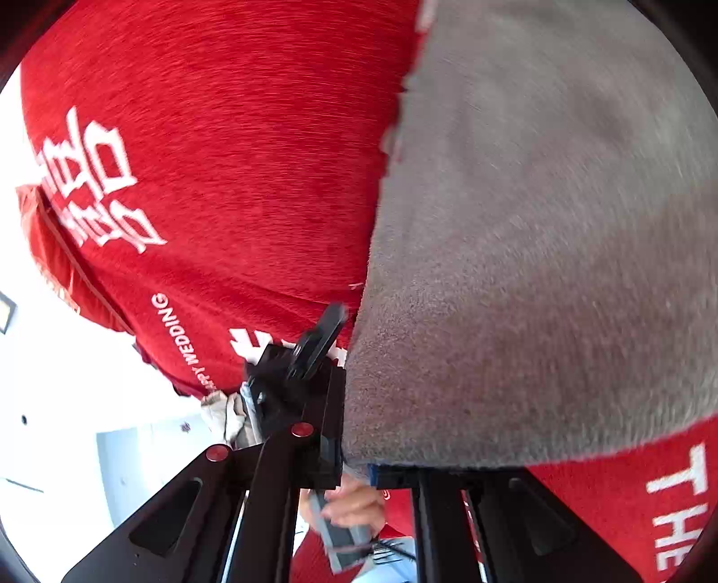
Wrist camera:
Which of the spot at pixel [338, 150] or the spot at pixel [155, 227] is the shorter distance from the camera? The spot at pixel [338, 150]
From this vantage point, how far off is the spot at pixel [360, 161] (centimetres)? 25.0 cm
What's the camera's distance to the spot at pixel [430, 477] (centimetres)? 6.2 cm
does the spot at pixel [374, 513] sit closer to the lens than the spot at pixel [265, 111] does
(yes/no) Yes
Distance from the spot at pixel [374, 513] to the spot at pixel [338, 150] (centimetres)? 31.0 cm
depth from camera for the spot at pixel [369, 519]
Answer in centimetres. 15.5 cm
